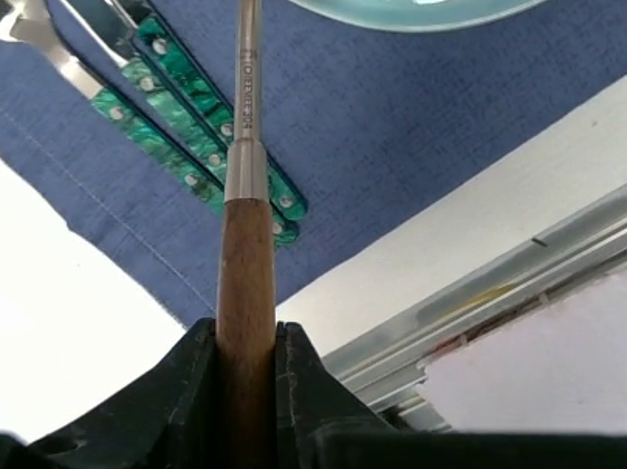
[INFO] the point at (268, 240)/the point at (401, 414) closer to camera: the point at (268, 240)
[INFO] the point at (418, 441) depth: 3.4 centimetres
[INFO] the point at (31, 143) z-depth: 29.5 centimetres
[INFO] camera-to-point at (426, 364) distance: 36.1 centimetres
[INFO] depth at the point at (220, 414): 11.2 centimetres
